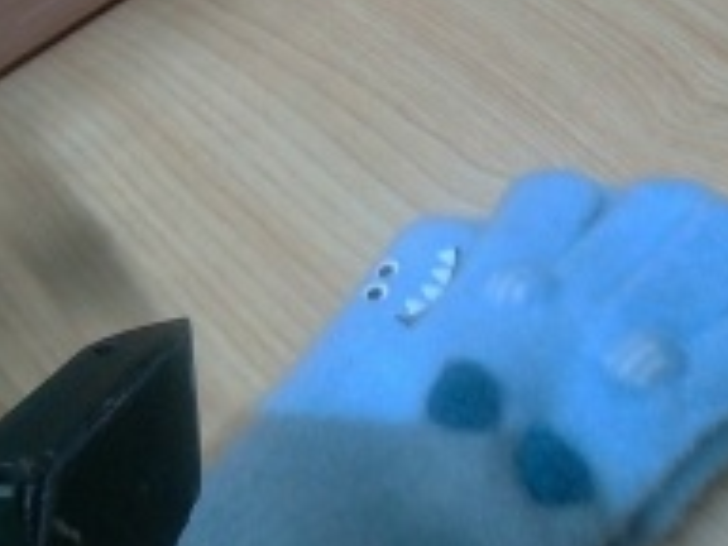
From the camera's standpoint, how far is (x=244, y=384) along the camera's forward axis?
0.605 ft

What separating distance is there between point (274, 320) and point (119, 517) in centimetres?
11.7

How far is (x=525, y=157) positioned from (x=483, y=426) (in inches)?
3.50

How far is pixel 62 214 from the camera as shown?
0.769 ft

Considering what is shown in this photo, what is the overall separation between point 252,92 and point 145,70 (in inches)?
1.64

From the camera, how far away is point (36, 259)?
22.6 cm

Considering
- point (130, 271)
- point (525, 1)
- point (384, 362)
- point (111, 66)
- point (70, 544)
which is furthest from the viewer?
point (111, 66)

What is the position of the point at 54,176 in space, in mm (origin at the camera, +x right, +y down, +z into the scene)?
(-88, -27, 245)

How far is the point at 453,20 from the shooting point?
24.1cm

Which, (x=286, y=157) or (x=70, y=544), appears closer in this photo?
(x=70, y=544)

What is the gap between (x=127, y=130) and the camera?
0.249 metres

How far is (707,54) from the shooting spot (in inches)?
8.15

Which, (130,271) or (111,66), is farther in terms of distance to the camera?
(111,66)

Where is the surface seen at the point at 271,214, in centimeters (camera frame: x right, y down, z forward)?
(-2.3, -1.5, 21.3)

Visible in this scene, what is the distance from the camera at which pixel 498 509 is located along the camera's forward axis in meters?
0.125

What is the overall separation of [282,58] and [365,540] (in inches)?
6.53

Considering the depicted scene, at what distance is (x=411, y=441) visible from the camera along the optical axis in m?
0.133

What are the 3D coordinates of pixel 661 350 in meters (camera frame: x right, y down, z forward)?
(0.051, 0.013, 0.137)

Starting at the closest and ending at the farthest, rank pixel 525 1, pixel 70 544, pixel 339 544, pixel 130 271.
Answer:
pixel 70 544 < pixel 339 544 < pixel 130 271 < pixel 525 1

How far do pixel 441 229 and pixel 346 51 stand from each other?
86 mm

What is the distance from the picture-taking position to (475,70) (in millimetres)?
225

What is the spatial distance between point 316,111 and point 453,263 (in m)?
0.083

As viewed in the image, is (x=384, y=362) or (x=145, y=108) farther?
(x=145, y=108)
